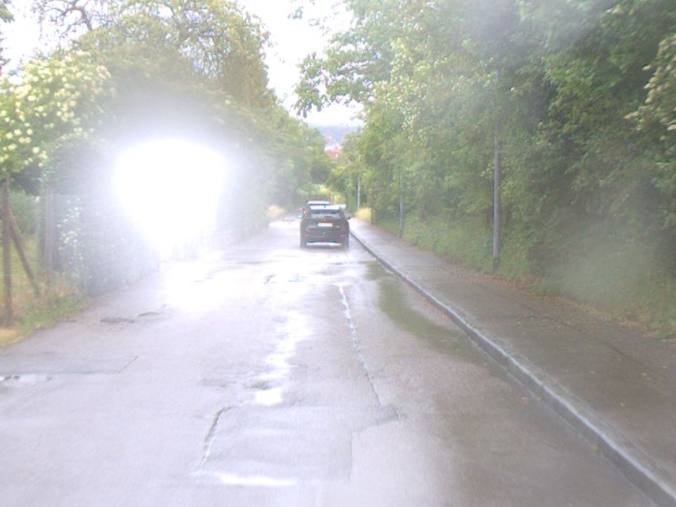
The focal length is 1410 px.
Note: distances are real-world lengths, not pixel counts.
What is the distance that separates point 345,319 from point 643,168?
469 centimetres

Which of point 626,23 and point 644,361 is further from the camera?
point 626,23

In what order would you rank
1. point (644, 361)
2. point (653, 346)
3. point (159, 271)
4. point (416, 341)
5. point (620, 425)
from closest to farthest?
1. point (620, 425)
2. point (644, 361)
3. point (653, 346)
4. point (416, 341)
5. point (159, 271)

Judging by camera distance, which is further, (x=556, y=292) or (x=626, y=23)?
(x=556, y=292)

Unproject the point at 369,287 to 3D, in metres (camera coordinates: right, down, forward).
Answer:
(0.56, 0.58, 25.19)

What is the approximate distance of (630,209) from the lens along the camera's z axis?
52.2 ft

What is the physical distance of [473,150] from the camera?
29642 millimetres

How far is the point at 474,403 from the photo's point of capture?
1043 cm

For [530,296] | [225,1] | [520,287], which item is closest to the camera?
[530,296]

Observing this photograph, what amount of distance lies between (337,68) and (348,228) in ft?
60.4

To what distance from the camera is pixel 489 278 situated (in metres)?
25.0

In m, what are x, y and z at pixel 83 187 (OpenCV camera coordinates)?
(-3.72, -0.92, 20.62)

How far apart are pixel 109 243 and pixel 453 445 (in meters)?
14.5

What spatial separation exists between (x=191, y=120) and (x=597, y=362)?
1011 inches

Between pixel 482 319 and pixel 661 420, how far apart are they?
7.68 meters

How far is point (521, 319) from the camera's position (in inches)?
640

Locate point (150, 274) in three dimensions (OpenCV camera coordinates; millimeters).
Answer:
(-3798, 404, 28686)

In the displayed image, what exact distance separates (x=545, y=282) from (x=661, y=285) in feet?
20.1

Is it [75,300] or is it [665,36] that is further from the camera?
[75,300]

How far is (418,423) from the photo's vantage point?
31.8ft

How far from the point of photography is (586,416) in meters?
9.49

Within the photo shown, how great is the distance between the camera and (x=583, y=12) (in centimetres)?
1359

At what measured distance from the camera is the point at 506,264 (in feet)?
85.7
